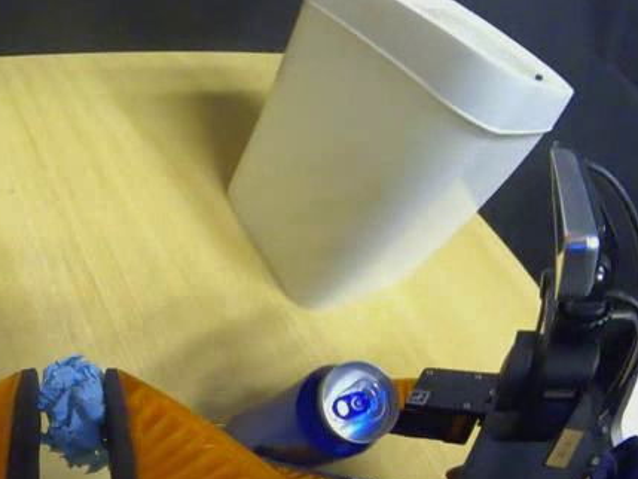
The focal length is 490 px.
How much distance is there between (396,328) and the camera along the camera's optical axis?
0.425 meters

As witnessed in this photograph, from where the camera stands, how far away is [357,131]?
27.3 centimetres

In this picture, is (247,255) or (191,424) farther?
(247,255)

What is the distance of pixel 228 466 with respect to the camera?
0.299 ft

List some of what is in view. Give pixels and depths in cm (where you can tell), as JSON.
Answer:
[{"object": "white bin", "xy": [384, 150], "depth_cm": 26.5}, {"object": "can", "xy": [332, 411]}]

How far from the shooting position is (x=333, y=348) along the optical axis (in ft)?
1.215

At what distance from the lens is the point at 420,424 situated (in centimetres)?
24.6

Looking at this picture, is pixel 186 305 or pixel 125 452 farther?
pixel 186 305

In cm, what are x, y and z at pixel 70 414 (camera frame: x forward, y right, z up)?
(10.1, -5.6, -5.2)

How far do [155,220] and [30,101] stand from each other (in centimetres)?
17.6

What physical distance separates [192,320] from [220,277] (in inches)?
1.95

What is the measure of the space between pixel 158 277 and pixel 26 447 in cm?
25.6

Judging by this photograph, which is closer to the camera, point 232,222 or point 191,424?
point 191,424

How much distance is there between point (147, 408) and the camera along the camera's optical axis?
108 millimetres

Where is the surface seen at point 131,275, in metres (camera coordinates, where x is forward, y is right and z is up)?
(0.314, -0.129, -0.030)

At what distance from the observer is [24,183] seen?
302 mm

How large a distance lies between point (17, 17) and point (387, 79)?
34.5 centimetres

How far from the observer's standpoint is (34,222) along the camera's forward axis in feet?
0.955
